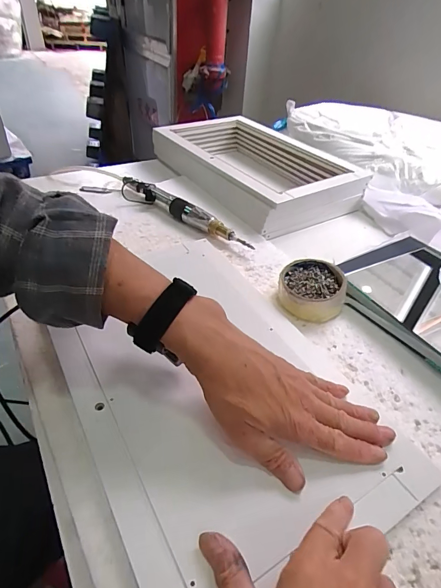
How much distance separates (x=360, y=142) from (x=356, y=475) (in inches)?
26.96

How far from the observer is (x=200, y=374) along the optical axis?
29.2cm

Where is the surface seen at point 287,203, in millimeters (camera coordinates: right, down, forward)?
(112, -152, 617)

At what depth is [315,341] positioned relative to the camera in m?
0.45

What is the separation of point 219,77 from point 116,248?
1.43 metres

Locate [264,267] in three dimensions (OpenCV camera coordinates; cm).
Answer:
(6.6, -4.0, 55.4)

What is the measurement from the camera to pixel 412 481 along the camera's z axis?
1.036 feet

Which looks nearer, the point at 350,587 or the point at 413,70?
the point at 350,587

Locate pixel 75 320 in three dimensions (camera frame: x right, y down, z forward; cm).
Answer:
(-12.5, 2.3, 31.5)

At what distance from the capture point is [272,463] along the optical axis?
0.987 ft

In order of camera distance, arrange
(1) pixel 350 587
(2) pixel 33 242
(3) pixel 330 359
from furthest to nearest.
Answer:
(3) pixel 330 359 → (2) pixel 33 242 → (1) pixel 350 587

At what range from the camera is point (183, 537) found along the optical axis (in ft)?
0.90

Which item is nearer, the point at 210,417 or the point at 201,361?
the point at 201,361

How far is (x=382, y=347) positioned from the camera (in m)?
0.45

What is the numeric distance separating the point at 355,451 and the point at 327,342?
15.5 centimetres

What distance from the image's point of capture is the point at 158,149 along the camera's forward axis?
89.9 centimetres

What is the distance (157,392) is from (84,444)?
79 mm

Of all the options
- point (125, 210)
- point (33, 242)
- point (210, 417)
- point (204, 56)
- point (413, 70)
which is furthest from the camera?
point (204, 56)

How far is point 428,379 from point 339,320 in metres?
0.12

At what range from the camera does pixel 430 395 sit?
39.5 cm

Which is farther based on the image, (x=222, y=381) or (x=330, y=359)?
(x=330, y=359)

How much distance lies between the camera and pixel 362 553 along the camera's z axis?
0.767ft

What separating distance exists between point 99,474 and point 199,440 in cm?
8.8
